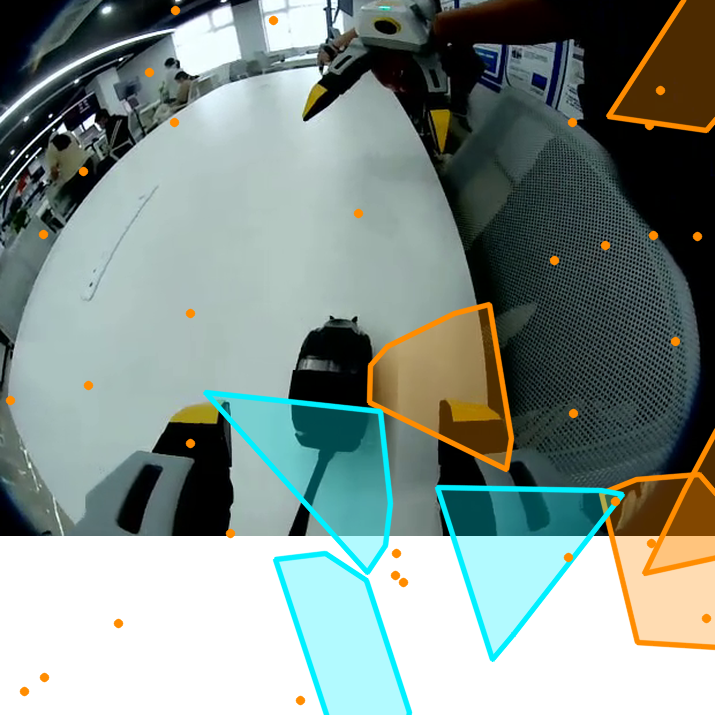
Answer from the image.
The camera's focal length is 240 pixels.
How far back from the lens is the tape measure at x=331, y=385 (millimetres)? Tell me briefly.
I'd say 117 mm.
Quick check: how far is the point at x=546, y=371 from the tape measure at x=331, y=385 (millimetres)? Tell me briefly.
approx 192 mm
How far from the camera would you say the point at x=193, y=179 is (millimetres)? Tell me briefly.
It's about 394 mm away.
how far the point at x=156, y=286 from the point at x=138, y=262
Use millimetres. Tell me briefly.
Roughly 87 mm in a straight line.
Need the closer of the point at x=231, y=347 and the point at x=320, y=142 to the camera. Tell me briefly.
The point at x=231, y=347, it seems.
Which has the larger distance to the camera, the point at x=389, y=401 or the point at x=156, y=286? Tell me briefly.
The point at x=156, y=286, I'd say.
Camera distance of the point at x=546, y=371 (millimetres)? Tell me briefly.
I'd estimate 157 mm.
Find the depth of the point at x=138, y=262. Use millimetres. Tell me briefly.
273 mm from the camera.
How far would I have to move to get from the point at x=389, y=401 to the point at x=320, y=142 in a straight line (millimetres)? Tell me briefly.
Around 455 mm, point to point.
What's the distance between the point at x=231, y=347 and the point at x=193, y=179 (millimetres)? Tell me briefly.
roughly 385 mm
